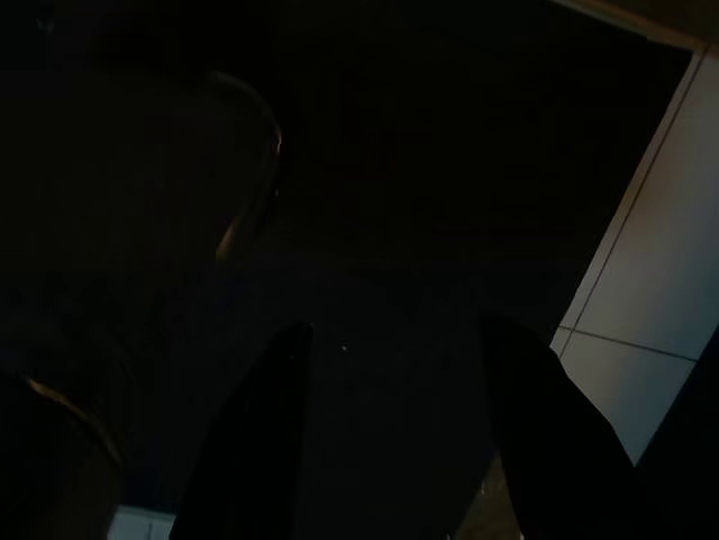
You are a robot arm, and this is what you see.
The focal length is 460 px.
Comparing how far the surface at (658, 387) and the surface at (665, 143) are from the camera, the nearer is the surface at (665, 143).
Measured point to point, the surface at (665, 143) and the surface at (658, 387) are 438 mm apart.
In camera coordinates, the surface at (636, 420) has a depth of 836 mm.
The distance between the lens and the surface at (585, 345) is 771 mm.
In camera coordinates, the surface at (621, 264) has a depth of 727 mm.
The 3D distance between the surface at (585, 345) and the surface at (636, 420) comes to 204 mm.
The camera sees the surface at (663, 385) at a depth of 820 mm.
